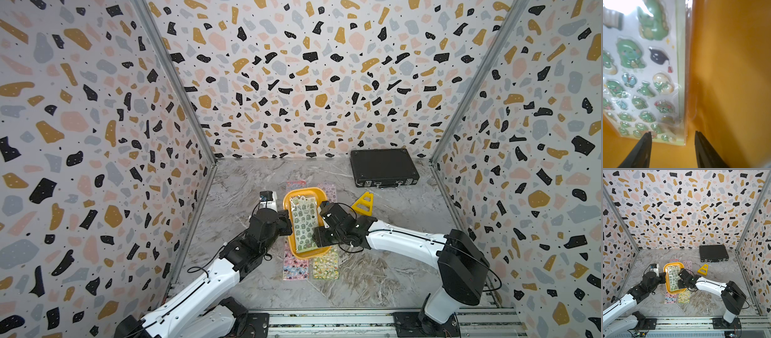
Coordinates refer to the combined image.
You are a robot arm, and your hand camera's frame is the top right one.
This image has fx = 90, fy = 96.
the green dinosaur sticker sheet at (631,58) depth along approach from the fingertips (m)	0.010
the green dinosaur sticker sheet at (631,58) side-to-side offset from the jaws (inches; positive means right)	-1.3
